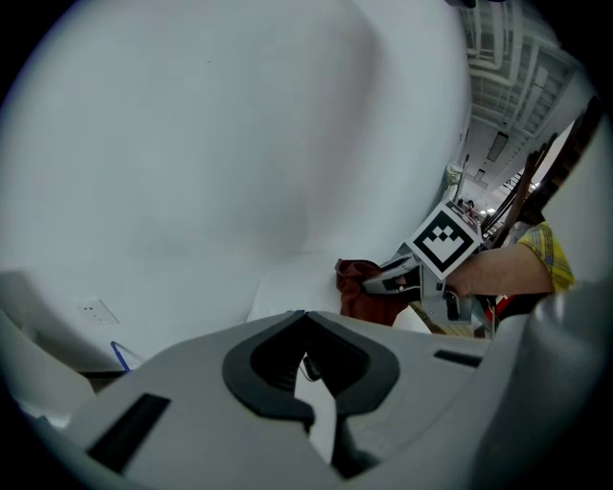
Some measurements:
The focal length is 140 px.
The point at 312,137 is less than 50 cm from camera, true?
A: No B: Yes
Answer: B
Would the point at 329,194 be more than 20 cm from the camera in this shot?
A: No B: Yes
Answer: B
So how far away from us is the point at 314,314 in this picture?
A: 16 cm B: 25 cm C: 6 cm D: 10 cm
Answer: D
